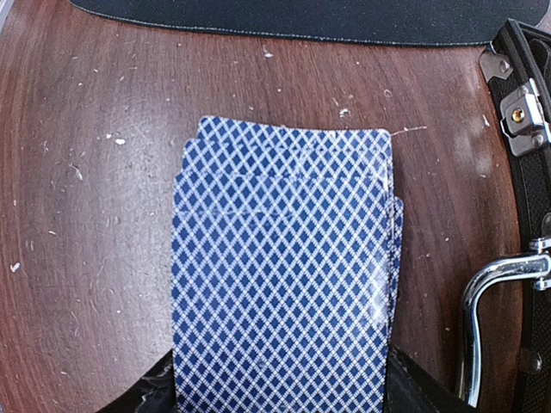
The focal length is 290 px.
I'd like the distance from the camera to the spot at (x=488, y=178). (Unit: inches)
4.1
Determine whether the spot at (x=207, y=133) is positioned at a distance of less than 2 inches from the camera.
No.
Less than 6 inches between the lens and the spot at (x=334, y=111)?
Yes.
